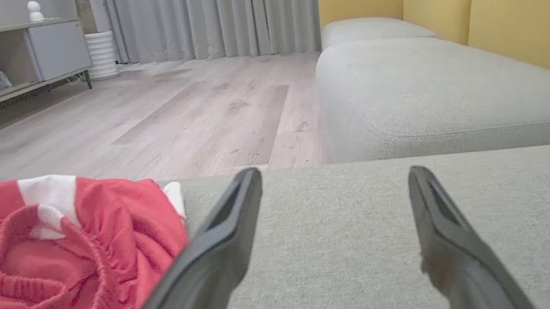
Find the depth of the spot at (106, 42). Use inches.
122.6

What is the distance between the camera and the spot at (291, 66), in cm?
301.1

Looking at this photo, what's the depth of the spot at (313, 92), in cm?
218.6

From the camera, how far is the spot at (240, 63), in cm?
333.6

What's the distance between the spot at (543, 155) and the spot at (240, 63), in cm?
311.2

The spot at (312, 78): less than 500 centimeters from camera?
Yes.

